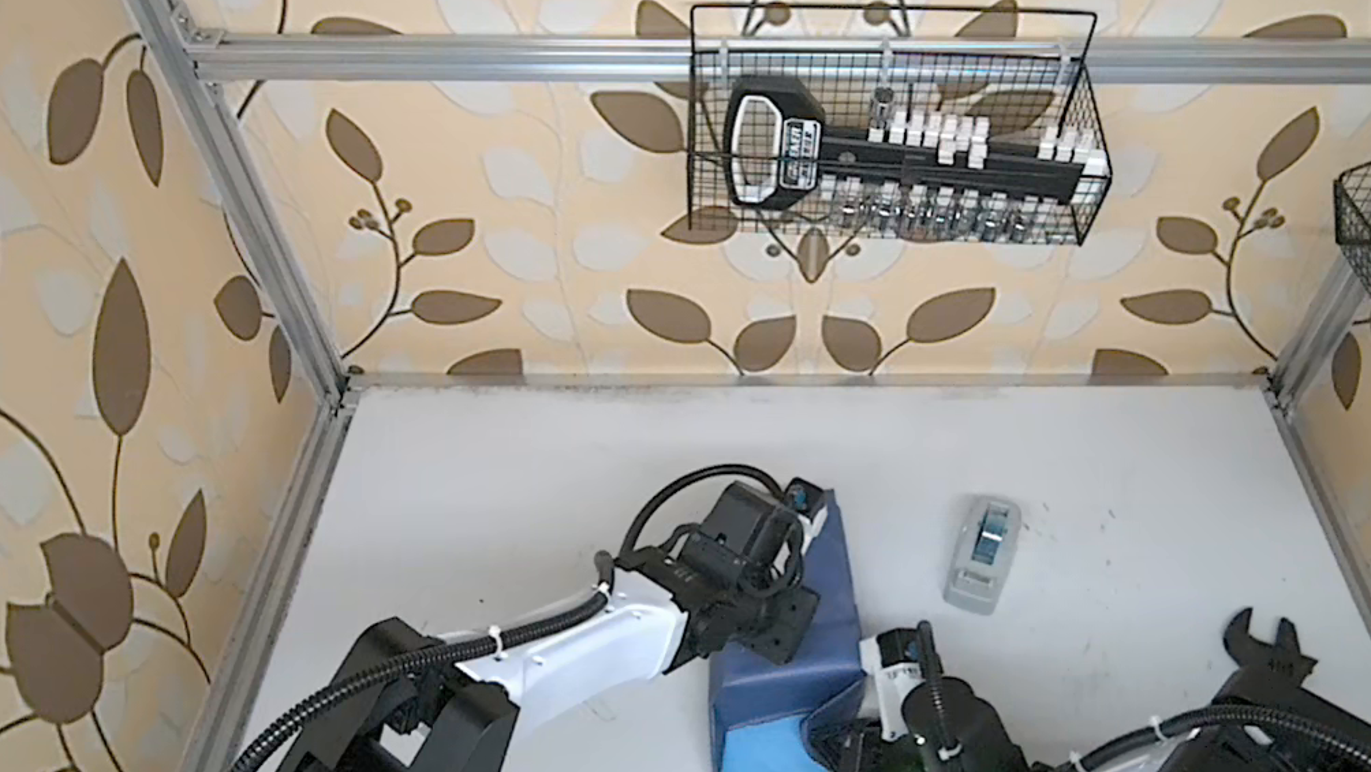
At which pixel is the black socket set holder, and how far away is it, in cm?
(910, 167), 84.6 cm
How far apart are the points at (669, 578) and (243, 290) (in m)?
0.701
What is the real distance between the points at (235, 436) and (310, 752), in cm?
67.6
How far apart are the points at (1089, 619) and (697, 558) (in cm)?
48.0
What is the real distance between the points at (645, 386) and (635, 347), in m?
0.047
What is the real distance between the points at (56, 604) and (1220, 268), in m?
1.185
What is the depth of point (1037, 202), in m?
0.869
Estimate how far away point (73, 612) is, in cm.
81.5
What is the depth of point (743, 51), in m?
0.912
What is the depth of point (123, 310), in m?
0.888
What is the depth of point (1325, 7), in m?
0.909
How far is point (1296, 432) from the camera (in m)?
1.230
